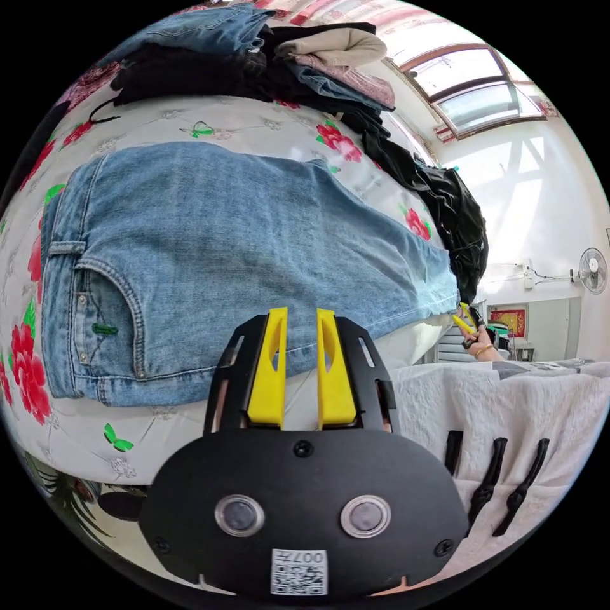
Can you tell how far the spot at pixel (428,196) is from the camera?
roughly 21.0 inches
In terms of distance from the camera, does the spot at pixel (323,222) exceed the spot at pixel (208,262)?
yes
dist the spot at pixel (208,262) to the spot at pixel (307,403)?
roughly 8.7 inches
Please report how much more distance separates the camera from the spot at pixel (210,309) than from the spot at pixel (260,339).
roughly 3.2 inches
